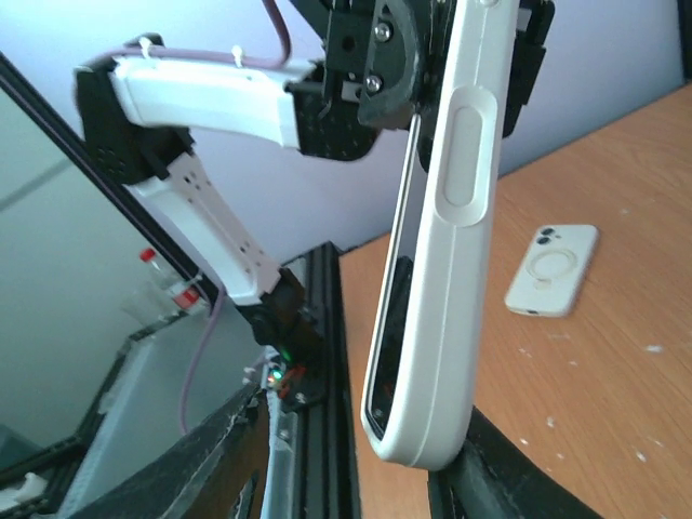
Q1. Camera-to-point at x=573, y=448 range? Use mm. Use a full sentence.
A1. From the lens, the point at x=573, y=448 is about 369 millimetres away.

Q2. Would you say the point at x=612, y=356 or the point at x=581, y=240 is farther from the camera? Use a full sentence.
A2. For the point at x=612, y=356 versus the point at x=581, y=240, the deeper object is the point at x=581, y=240.

Q3. The point at x=502, y=119 or the point at x=75, y=433: which one is nearer the camera? Use a full sentence.
A3. The nearer to the camera, of the point at x=502, y=119 and the point at x=75, y=433, is the point at x=502, y=119.

